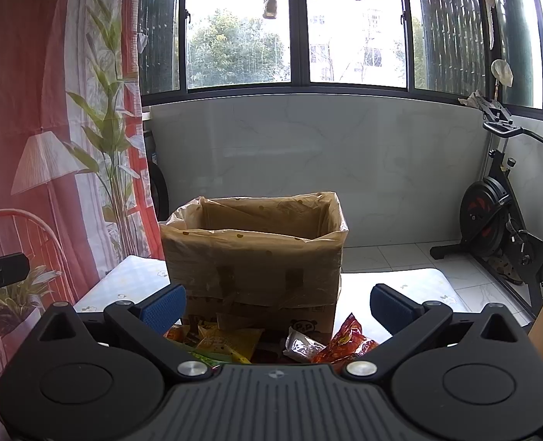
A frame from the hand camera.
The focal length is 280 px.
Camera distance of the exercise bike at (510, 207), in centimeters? The camera sees the exercise bike at (510, 207) at a depth of 118 centimeters.
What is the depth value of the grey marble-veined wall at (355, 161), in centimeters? From where the picture was taken, the grey marble-veined wall at (355, 161) is about 167 centimeters away.
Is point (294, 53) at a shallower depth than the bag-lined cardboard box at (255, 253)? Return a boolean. false
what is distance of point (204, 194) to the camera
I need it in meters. The distance from the camera to point (204, 194) is 1.76 meters.
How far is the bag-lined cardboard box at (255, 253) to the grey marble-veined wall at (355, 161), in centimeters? The distance separating the bag-lined cardboard box at (255, 253) and the grey marble-veined wall at (355, 161) is roughly 141 centimeters.
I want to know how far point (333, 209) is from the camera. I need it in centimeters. Point (333, 209) lies at roughly 53 centimeters from the camera.
